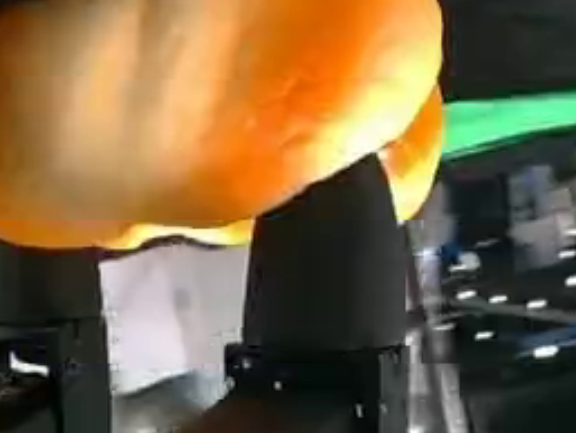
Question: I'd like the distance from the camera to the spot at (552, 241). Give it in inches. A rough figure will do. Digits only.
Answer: 198

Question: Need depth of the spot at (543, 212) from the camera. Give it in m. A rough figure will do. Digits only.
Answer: 5.03

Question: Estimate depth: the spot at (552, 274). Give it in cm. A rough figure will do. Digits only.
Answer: 505

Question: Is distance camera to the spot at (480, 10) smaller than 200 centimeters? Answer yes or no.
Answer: Yes

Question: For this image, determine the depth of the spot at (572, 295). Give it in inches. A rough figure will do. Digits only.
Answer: 198

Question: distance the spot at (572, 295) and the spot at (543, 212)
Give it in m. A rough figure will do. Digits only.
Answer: 0.50

